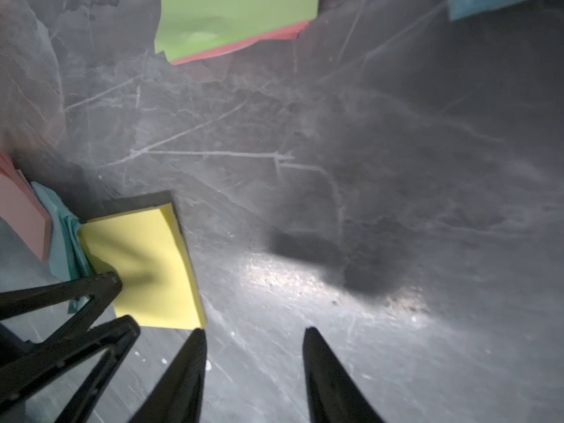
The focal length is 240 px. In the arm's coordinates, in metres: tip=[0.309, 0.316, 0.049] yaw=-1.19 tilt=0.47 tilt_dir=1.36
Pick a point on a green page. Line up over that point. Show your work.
Green page: pixel (200, 25)
Going straight down, the gripper lands at: (275, 294)
Error right in the image ≈ -0.034 m
Error up in the image ≈ 0.120 m
Image right, in the arm's axes = (cos(yaw), sin(yaw)) = (cos(-1.19), sin(-1.19)) = (0.372, -0.928)
Image up, in the arm's axes = (-sin(yaw), cos(yaw)) = (0.928, 0.372)
Move = error right · image right + error up · image up = -0.034 · (0.372, -0.928) + 0.120 · (0.928, 0.372) = (0.099, 0.076) m
New position = tip + move = (0.309, 0.316) + (0.099, 0.076) = (0.408, 0.392) m
Length of the move = √(0.099² + 0.076²) = 0.125 m
Lined up before the move (within 0.02 m)? 0.125 ≥ 0.02, so no
